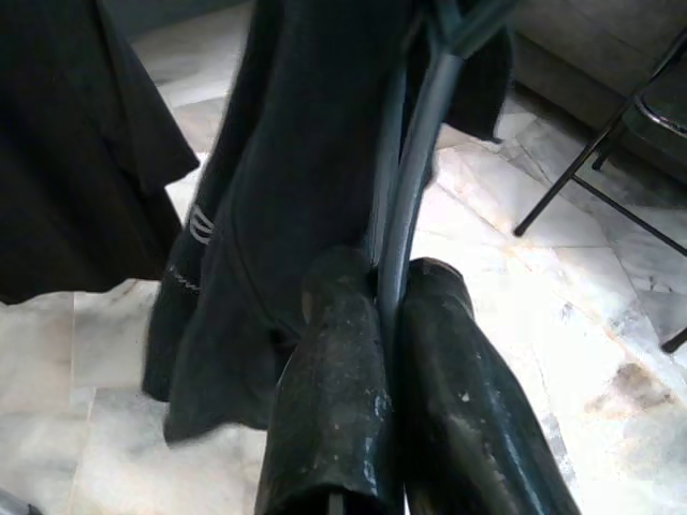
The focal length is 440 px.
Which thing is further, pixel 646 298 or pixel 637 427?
pixel 646 298

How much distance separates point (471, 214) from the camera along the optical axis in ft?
3.740

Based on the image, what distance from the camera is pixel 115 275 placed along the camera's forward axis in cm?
66.5

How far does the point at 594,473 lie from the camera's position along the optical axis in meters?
0.806

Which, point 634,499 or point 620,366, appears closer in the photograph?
point 634,499

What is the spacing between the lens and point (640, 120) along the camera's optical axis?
79.7 centimetres

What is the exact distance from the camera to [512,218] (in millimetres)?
1148

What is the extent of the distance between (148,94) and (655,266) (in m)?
1.224

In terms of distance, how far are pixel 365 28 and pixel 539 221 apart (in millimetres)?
1171

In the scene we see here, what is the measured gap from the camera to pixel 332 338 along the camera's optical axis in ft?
0.209

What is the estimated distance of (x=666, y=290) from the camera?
1.075m

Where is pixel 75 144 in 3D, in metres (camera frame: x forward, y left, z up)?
(0.433, 0.273, 0.114)

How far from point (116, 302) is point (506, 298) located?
0.854 m

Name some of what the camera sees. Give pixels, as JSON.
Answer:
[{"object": "dark hanger", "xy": [420, 138]}]

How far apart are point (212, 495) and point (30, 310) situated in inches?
20.61

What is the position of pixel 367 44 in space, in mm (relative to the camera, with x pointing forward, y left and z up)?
(103, -5, 51)

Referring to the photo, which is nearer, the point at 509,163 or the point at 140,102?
the point at 140,102

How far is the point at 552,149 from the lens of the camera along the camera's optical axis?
1.335 meters
